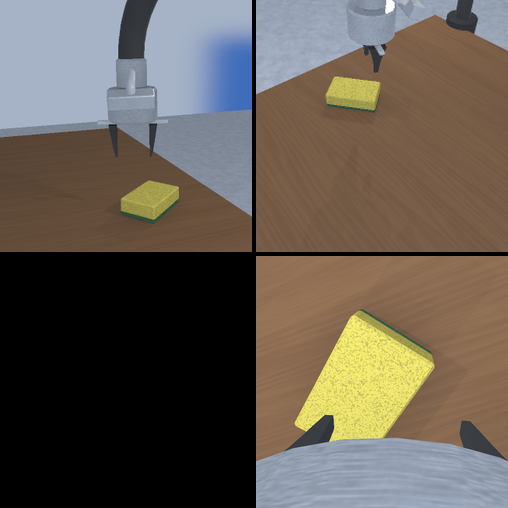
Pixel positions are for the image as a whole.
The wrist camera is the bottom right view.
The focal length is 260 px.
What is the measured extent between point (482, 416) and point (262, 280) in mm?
209

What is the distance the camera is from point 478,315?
0.192 meters

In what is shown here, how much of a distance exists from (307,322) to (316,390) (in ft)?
0.181

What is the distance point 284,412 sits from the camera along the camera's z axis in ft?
0.803

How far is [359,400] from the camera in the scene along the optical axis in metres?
0.196

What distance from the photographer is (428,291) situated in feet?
0.620

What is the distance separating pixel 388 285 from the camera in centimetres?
19.0

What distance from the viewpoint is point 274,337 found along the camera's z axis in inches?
8.51

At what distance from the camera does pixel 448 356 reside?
0.207 metres

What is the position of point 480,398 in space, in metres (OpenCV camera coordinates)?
(0.084, 0.014, 0.219)

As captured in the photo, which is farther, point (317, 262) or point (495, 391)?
point (495, 391)

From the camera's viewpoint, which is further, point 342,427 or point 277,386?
point 277,386

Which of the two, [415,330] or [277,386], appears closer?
[415,330]

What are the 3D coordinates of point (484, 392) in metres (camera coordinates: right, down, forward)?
(0.087, 0.009, 0.216)

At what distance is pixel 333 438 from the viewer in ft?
0.697

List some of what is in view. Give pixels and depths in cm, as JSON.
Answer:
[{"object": "sponge", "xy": [367, 380], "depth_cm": 18.9}]

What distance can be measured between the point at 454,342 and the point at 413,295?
0.048 m

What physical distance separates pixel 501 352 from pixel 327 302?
0.141m
